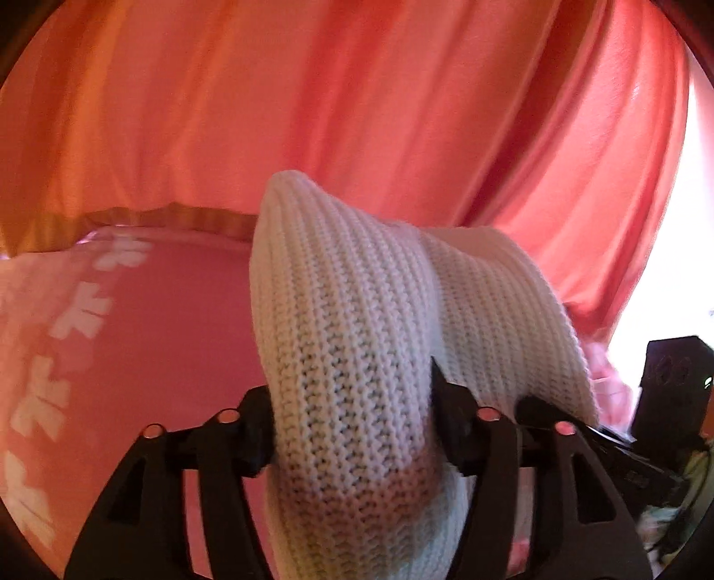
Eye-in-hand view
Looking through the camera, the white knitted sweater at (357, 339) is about 9.5 centimeters away.
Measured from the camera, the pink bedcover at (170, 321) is 30.6 centimeters away.
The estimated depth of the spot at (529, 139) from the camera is 35.7 centimeters.
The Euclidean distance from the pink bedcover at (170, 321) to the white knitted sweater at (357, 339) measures 32.6 centimeters.
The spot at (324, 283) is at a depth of 10.4 centimeters.
